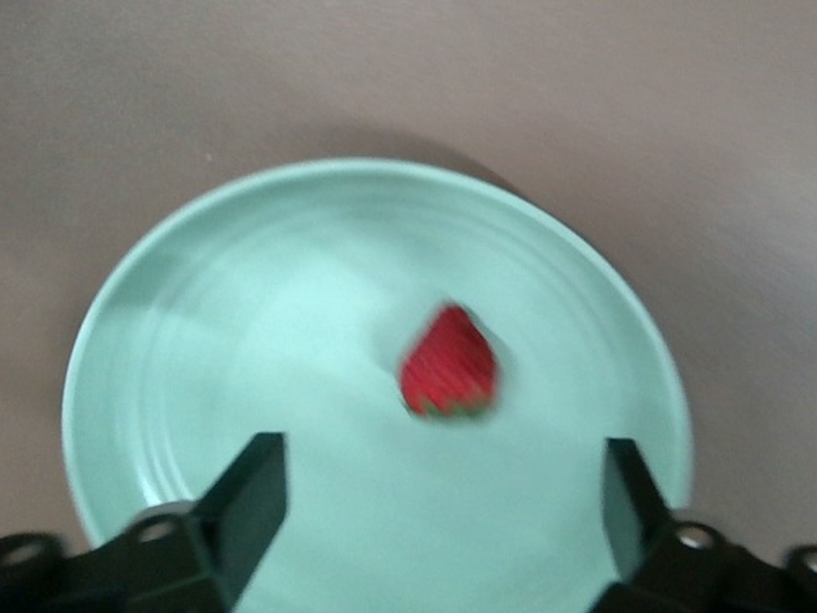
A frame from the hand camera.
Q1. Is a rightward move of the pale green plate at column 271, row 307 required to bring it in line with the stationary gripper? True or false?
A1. True

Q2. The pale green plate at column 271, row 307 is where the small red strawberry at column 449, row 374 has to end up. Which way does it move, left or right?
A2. left

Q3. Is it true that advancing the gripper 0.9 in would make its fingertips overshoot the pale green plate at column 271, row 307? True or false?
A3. False

